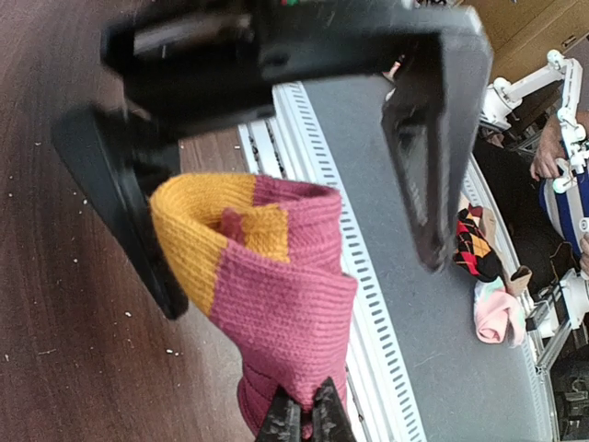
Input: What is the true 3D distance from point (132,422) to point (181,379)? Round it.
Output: Looks like 6 centimeters.
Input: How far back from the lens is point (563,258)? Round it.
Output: Roughly 70 centimeters from the viewpoint.
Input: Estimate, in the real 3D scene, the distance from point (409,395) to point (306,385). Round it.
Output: Close to 34 centimeters.
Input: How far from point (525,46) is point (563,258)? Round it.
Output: Just about 173 centimeters.
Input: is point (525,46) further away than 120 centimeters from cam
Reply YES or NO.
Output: YES
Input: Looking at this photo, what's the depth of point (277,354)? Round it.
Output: 7 centimeters or so.
